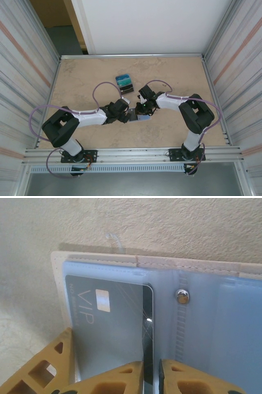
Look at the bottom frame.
| tool-frame up/down offset to the dark grey VIP credit card at column 108, row 330 | 0.01 m up |
| shift to point the fingers at the metal snap at column 182, row 296 | 0.01 m right / 0.04 m up |
| the metal snap at column 182, row 296 distance to camera | 0.08 m |
| fingers to the dark grey VIP credit card at column 108, row 330 forward along the approach axis | 0.02 m |
| the dark grey VIP credit card at column 108, row 330 horizontal side vs hand | Left |
